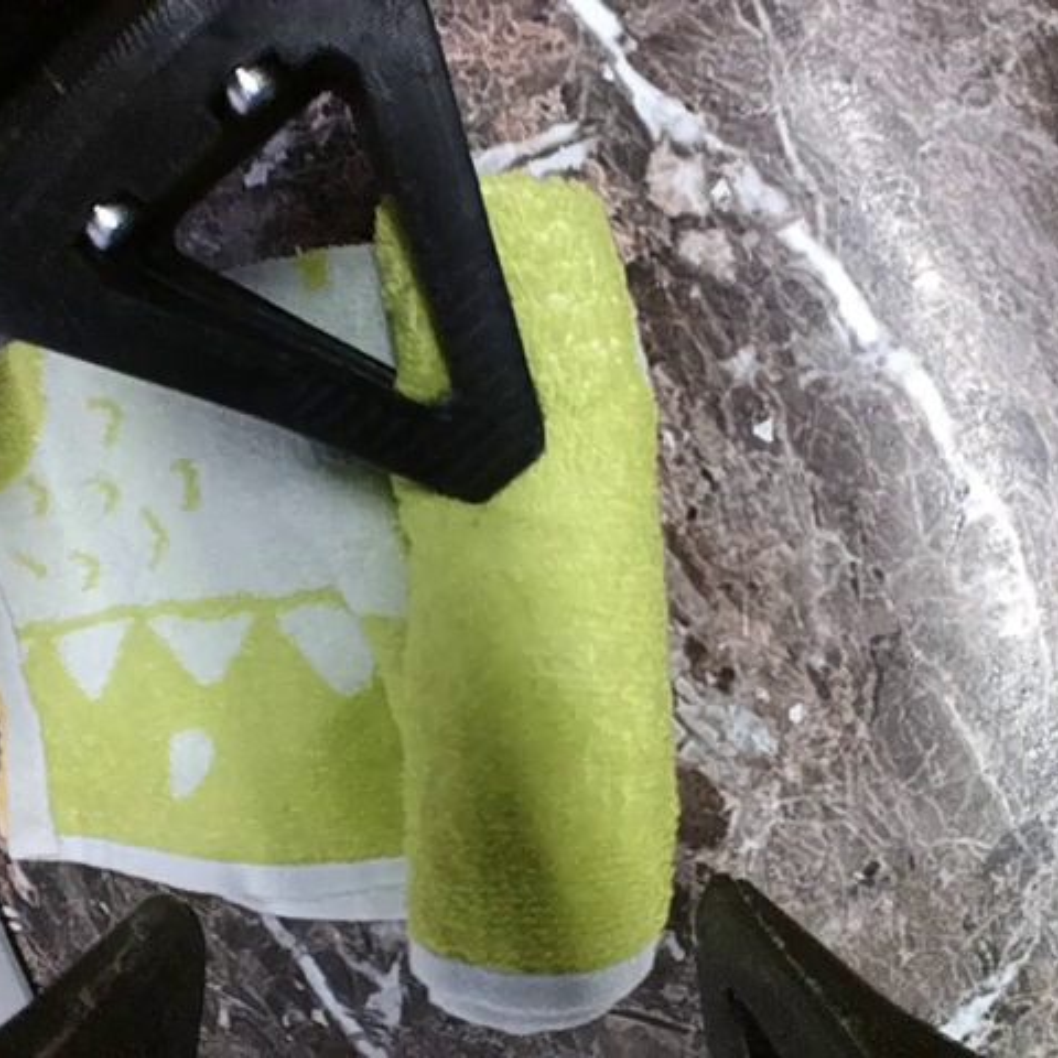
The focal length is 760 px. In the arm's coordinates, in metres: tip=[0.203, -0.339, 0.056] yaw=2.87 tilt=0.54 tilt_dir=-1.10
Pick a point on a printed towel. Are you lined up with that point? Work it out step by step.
Printed towel: pixel (254, 640)
Spot straight below the gripper: (457, 925)
Offset right in the picture ~ -0.050 m
Offset up in the picture ~ 0.033 m
Picture right, in the arm's axes = (cos(yaw), sin(yaw)) = (cos(2.87), sin(2.87)) = (-0.963, 0.268)
Picture up, in the arm's axes = (-sin(yaw), cos(yaw)) = (-0.268, -0.963)
Move = offset right * picture right + offset up * picture up = -0.050 * (-0.963, 0.268) + 0.033 * (-0.268, -0.963) = (0.039, -0.045) m
New position = tip + move = (0.203, -0.339) + (0.039, -0.045) = (0.242, -0.384) m
Length of the move = sqrt(0.039**2 + (-0.045)**2) = 0.060 m
Lined up (within 0.02 m)? 0.060 >= 0.02, so no
